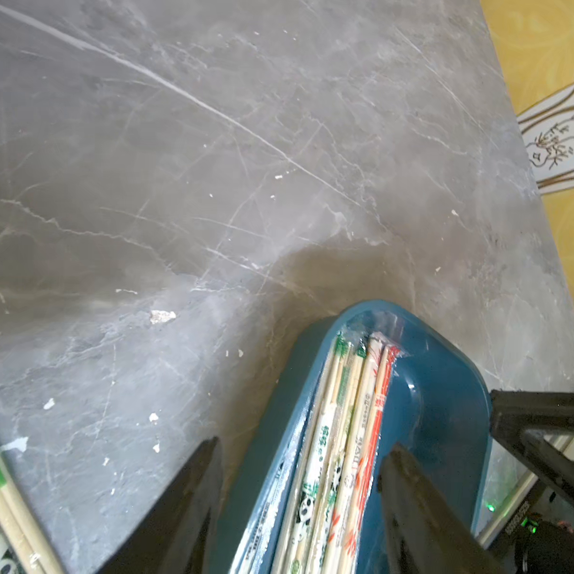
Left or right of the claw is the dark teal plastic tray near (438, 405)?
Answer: right
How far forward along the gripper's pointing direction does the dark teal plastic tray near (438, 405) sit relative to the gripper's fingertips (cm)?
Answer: approx. 13.2 centimetres
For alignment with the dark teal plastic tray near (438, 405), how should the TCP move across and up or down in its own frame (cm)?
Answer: right 12.0 centimetres; down 12.0 centimetres
